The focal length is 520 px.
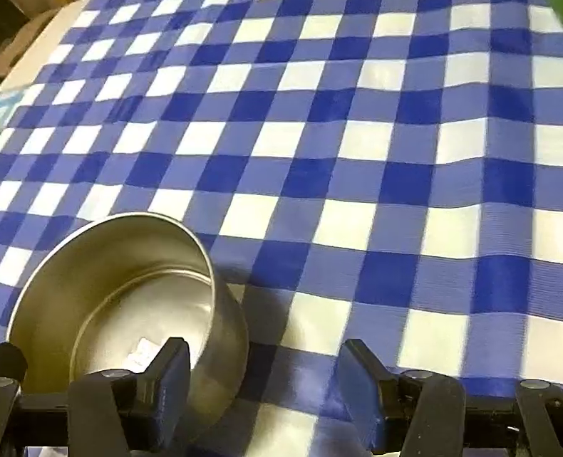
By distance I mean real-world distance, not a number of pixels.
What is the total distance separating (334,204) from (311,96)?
87 mm

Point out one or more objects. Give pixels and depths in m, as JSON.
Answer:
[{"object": "steel bowl", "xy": [129, 301], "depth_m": 0.274}]

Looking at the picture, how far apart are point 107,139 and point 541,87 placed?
0.290m

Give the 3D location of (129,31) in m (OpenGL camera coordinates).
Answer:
(-0.139, 0.182, -0.454)

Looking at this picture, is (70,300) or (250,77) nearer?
(70,300)

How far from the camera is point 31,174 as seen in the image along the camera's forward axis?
0.379m

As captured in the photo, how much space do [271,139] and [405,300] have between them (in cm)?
13.4

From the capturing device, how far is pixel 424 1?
1.137 ft

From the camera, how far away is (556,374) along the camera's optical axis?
7.42 inches

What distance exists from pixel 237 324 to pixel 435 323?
8.6 centimetres

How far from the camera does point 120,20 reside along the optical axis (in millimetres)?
474

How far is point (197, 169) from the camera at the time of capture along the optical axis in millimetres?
322

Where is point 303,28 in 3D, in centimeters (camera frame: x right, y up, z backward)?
(1.7, 14.5, -37.0)

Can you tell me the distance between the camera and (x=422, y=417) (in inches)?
3.20

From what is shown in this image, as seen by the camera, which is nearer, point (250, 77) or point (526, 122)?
point (526, 122)

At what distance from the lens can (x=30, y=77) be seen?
119.4cm

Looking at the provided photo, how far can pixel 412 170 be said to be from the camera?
270 mm
